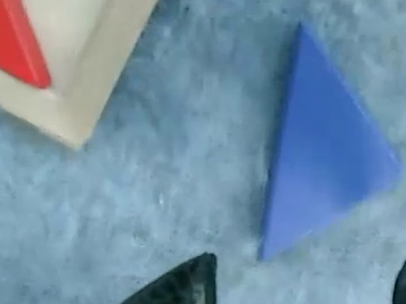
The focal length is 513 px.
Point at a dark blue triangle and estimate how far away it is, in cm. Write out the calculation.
Pixel: (325, 146)
Endpoints: (275, 140), (401, 164)
Apparent size = √((401 − 275)² + (164 − 140)²) = 128 px
True size ≈ 3.6 cm
Distance from the camera = focal length × true size ÷ apparent size = 513 × 3.6 ÷ 128 = 14.4 cm
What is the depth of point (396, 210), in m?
0.151
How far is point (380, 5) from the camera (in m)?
0.135
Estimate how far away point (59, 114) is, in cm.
13.5
